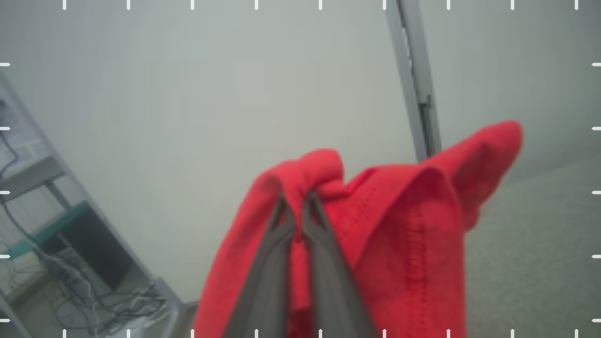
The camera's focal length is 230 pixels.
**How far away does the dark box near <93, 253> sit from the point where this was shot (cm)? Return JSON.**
{"result_cm": 136.0}

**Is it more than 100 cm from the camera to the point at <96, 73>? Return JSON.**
{"result": false}

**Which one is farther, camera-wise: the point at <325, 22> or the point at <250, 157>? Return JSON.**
{"result": "point at <250, 157>"}

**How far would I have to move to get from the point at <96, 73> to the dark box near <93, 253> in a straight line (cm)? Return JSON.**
{"result_cm": 130.8}

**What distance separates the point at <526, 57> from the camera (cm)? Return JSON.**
{"result_cm": 52.7}

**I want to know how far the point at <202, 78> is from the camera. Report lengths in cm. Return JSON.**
{"result_cm": 56.9}

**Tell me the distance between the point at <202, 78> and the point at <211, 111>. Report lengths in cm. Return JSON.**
{"result_cm": 8.1}

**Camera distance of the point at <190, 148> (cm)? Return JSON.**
{"result_cm": 64.3}

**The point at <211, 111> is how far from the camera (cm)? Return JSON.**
{"result_cm": 60.1}

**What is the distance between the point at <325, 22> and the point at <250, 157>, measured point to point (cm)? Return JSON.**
{"result_cm": 37.8}

